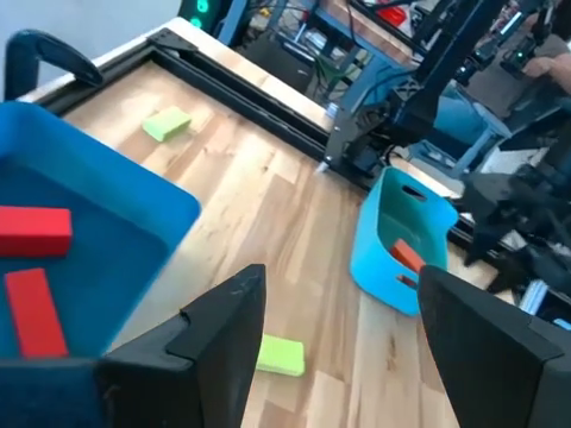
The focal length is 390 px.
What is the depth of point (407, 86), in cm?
57.2
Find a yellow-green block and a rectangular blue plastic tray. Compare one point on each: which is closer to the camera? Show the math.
Yellow-green block: pixel (167, 123), depth ≈ 48.6 cm
Rectangular blue plastic tray: pixel (14, 158), depth ≈ 35.4 cm
Comparison: 35.4 < 48.6
Answer: rectangular blue plastic tray
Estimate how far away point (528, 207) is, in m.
0.435
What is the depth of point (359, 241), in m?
0.513
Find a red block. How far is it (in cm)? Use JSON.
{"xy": [30, 297], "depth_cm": 28.3}
